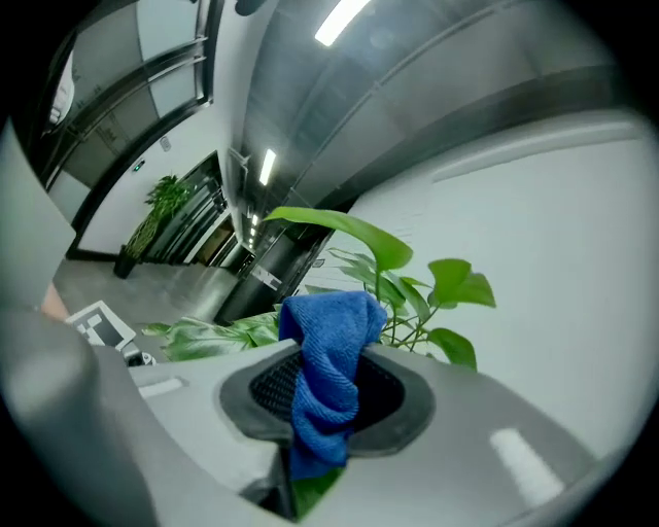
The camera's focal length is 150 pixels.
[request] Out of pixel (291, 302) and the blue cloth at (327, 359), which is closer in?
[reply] The blue cloth at (327, 359) is the nearer one.
